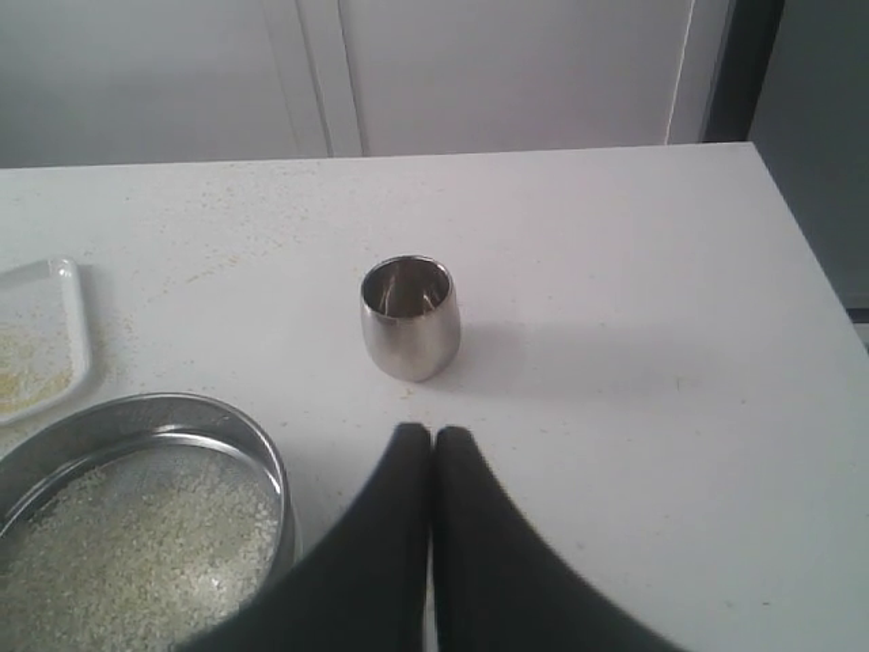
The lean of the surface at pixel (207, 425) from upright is 7 deg.
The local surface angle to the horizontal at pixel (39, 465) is 89 deg.
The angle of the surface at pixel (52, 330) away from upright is 90 deg.
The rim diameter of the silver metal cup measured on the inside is 6.1cm.
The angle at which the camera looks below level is 46 deg.
